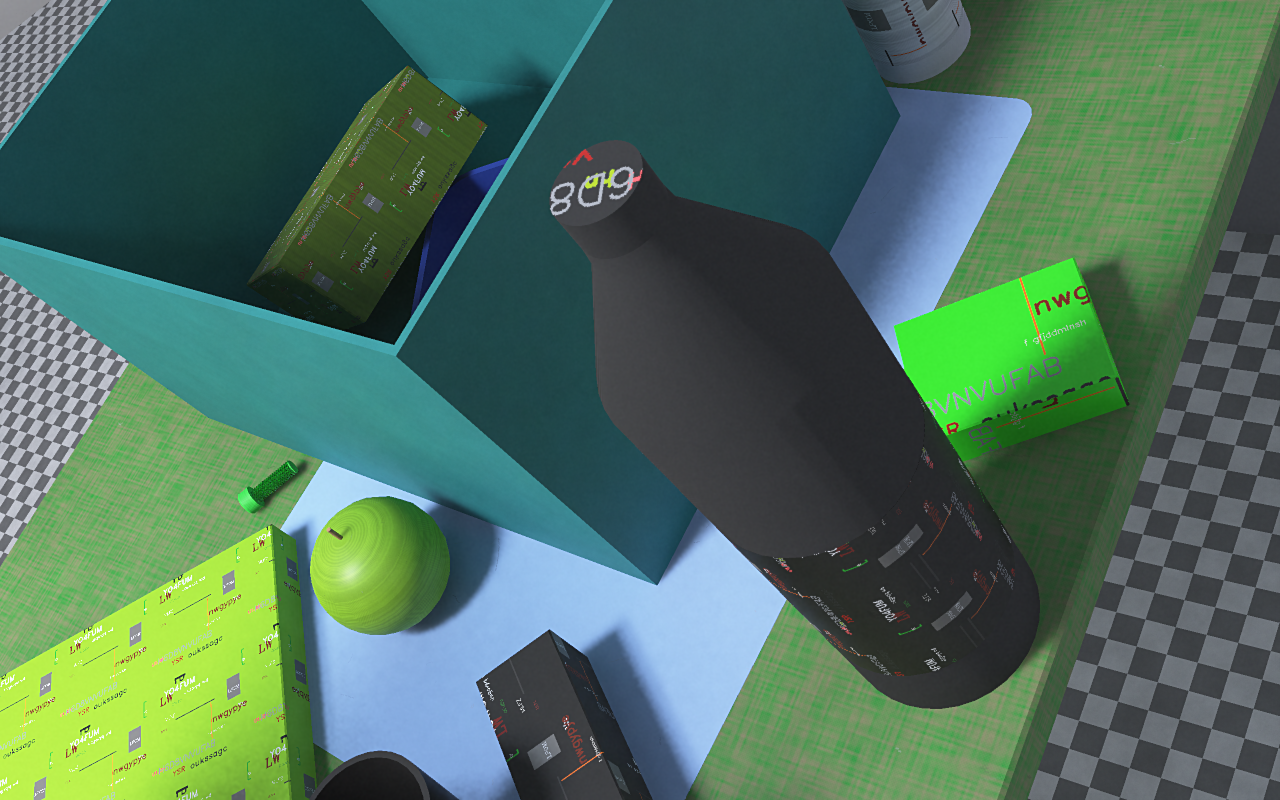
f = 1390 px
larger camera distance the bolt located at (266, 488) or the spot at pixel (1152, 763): the spot at pixel (1152, 763)
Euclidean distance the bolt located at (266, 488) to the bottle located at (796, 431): 0.52 m
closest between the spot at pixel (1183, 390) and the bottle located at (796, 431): the bottle located at (796, 431)
